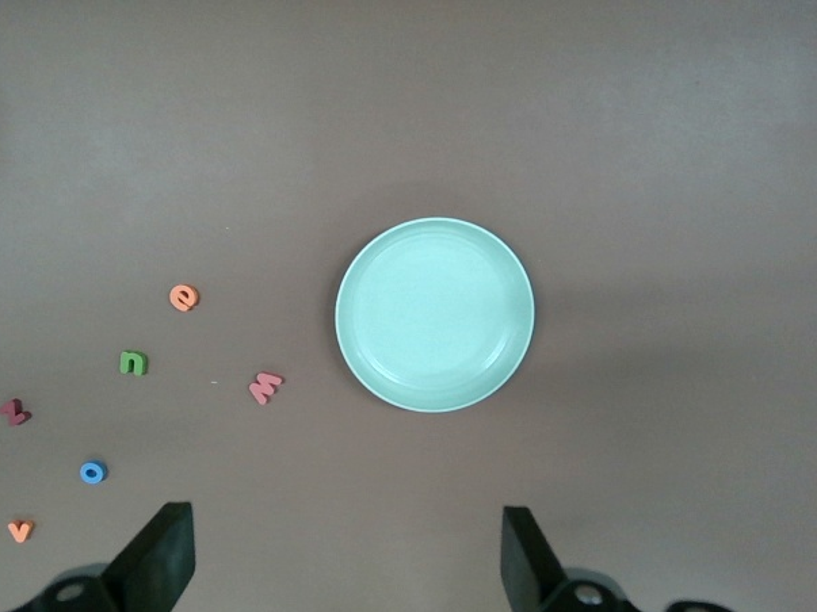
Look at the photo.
Question: What's the approach-axis offset to the pale green plate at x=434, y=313 from the fingertips? (Unit: inches)
Answer: 15.1in

Question: The pale green plate, left or right of the fingertips, and how much? (Unit: inches)
Answer: 2.5in to the right

